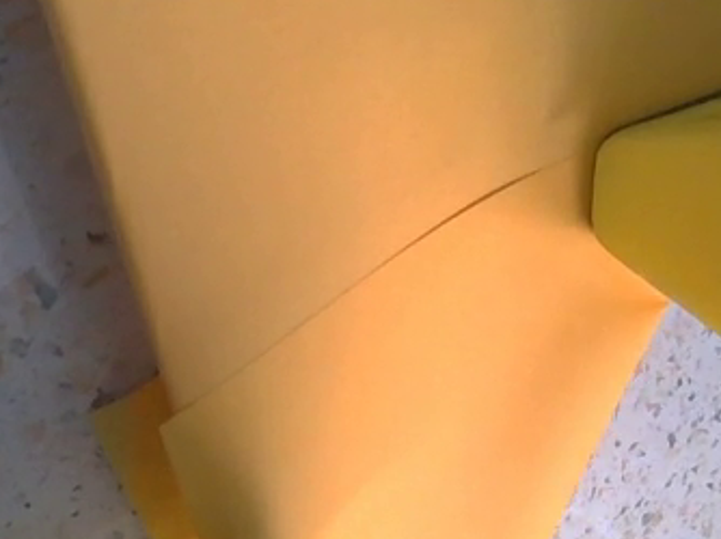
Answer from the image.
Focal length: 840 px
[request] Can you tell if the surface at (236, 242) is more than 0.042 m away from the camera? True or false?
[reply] True.
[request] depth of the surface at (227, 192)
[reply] 0.082 m.
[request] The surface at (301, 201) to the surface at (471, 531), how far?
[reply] 0.058 m.
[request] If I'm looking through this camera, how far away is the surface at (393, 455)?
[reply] 0.104 m.
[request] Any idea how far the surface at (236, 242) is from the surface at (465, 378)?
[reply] 0.039 m.
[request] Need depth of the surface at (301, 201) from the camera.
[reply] 0.087 m.
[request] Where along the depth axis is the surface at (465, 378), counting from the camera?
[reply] 0.108 m.
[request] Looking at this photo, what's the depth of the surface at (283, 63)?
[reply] 0.082 m.
